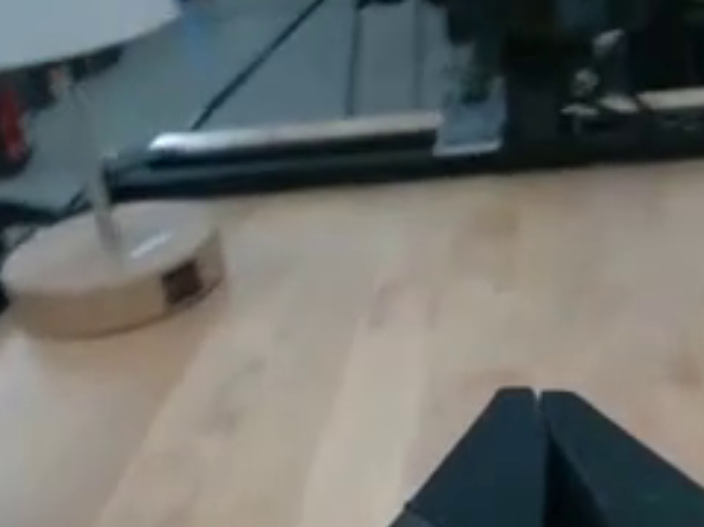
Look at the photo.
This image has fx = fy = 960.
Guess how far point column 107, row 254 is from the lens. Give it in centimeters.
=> 64 centimeters
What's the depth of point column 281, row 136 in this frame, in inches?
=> 35 inches
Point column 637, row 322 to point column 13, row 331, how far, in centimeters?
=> 39 centimeters
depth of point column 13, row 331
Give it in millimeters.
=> 633 millimeters
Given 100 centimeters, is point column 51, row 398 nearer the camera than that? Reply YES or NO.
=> YES
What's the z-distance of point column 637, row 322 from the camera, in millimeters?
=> 513 millimeters
